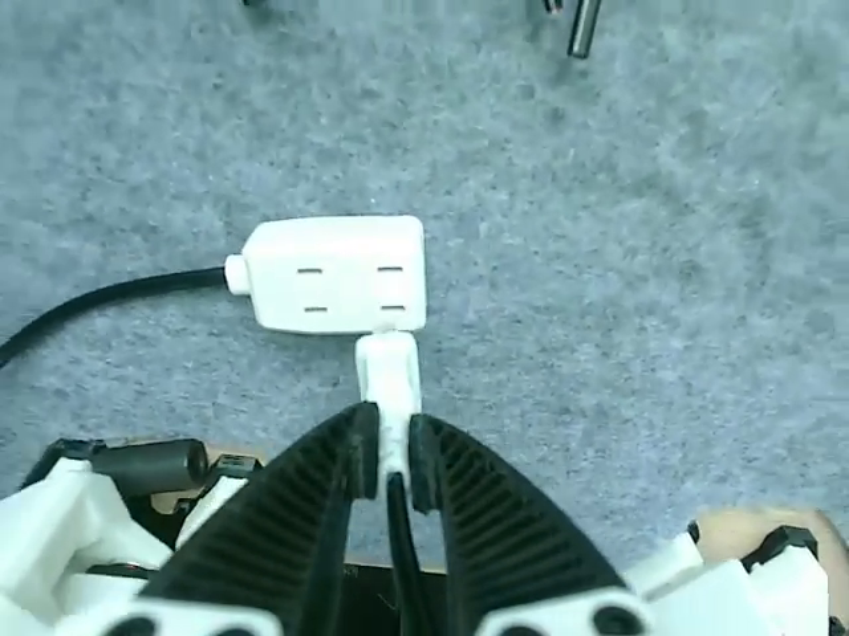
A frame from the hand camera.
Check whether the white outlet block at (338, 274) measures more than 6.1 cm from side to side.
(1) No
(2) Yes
1
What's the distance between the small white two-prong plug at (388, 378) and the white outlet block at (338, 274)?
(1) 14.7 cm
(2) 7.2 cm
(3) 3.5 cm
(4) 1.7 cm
3
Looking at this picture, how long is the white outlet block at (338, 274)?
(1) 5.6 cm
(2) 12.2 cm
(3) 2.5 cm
1
